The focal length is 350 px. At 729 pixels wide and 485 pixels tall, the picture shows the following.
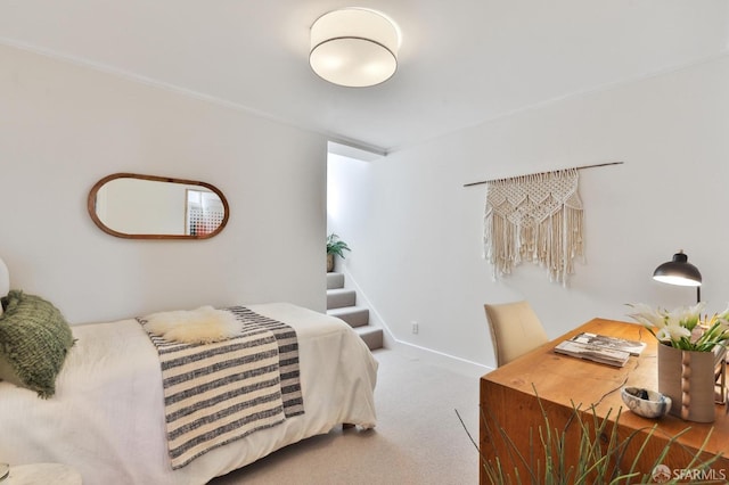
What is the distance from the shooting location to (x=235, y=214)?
2844 millimetres

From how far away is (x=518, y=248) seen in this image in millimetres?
2828

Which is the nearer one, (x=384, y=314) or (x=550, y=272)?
(x=550, y=272)

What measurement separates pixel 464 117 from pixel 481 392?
8.11ft

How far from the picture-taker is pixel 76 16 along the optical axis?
173 centimetres

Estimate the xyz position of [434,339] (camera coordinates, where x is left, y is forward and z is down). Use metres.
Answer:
(-0.71, 3.49, 0.98)

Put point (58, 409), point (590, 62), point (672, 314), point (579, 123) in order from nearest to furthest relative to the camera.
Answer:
point (672, 314) → point (58, 409) → point (590, 62) → point (579, 123)

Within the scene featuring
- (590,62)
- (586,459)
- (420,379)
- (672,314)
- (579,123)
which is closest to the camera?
(586,459)

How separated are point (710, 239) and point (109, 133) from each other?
381 cm

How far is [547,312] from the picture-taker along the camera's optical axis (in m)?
2.71

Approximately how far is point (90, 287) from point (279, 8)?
202cm

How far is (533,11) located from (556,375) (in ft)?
5.42

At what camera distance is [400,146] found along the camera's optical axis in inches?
149

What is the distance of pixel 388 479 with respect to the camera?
1758 mm

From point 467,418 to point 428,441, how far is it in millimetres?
429

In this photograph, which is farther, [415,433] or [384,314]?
[384,314]

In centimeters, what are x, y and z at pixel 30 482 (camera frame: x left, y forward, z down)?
(101, 104, 72)

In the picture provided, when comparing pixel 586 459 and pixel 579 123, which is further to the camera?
pixel 579 123

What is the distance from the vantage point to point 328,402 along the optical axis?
2.08 m

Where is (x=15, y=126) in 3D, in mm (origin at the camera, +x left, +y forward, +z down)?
(2008, 1988, -665)

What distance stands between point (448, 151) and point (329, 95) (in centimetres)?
135

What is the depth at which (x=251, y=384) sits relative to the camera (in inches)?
71.5

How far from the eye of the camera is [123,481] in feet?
4.77
